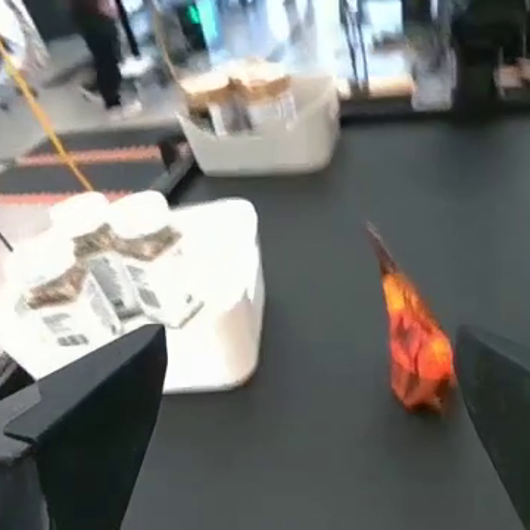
In a horizontally flipped copy of this image, which side of the red-orange sachet at 420,346 would the white lid at 139,211 be on, right or left? right
To centre the white lid at 139,211 in the next shot, should the wrist yaw right or left? left
For a loop over y counting up from 0 in top-left-origin pixel coordinates, which is reached first, the white lid at 139,211 or the red-orange sachet at 420,346? the white lid
Does dragging the red-orange sachet at 420,346 rightward take it away from the middle of the image? yes
Counting pixel rows from the top of the image, which of the red-orange sachet at 420,346 or the white lid at 139,211 has the lower row index? the white lid
